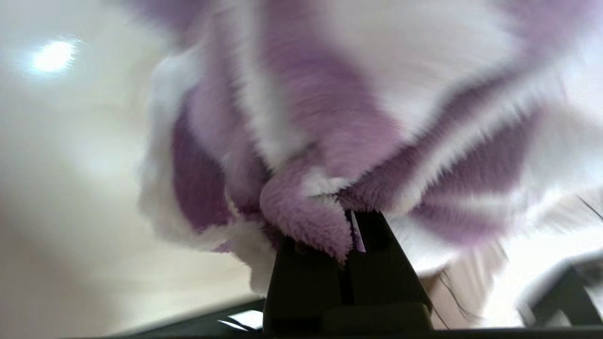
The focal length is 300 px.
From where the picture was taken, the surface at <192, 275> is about 15.9 cm away.
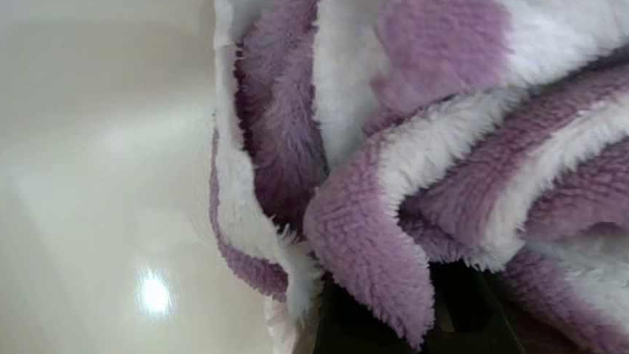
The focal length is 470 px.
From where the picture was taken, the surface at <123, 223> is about 16.9 cm away.
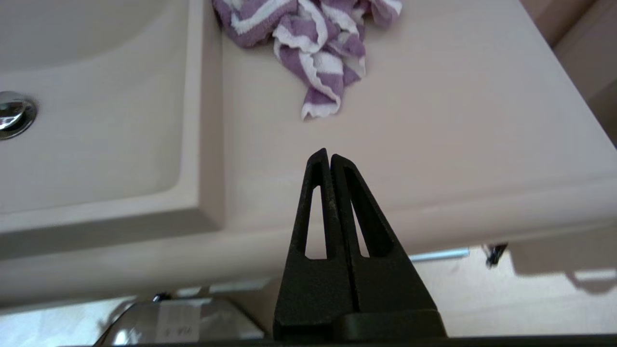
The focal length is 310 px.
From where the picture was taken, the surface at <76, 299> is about 27.7 cm away.
